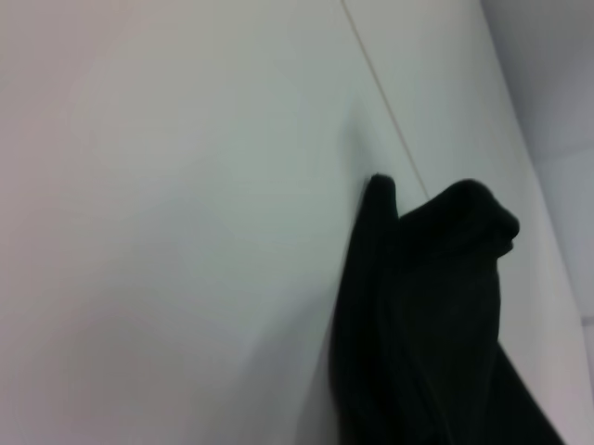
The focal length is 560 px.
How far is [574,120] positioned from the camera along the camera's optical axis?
92.2 cm

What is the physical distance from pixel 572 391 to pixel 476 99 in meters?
0.45

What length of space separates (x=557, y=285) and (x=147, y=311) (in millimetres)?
899

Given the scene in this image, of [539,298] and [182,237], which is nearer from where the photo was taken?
[182,237]

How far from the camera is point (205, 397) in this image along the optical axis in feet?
0.50

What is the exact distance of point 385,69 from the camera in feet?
1.19

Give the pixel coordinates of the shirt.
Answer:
(428, 316)

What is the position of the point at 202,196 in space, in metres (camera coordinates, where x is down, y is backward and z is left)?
(-0.009, -0.171, 0.027)

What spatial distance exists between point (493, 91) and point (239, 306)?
67.1 cm

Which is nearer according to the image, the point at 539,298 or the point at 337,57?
the point at 337,57

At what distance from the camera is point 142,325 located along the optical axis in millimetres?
140

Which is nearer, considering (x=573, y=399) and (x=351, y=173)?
(x=351, y=173)

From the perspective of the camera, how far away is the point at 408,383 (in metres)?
0.24

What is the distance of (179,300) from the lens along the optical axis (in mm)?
153

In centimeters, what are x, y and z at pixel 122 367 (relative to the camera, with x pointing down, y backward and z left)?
(3.3, -13.1, 3.9)

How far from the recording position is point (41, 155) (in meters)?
0.12

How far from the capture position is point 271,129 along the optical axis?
0.22 metres

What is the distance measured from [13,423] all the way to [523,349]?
0.55 metres
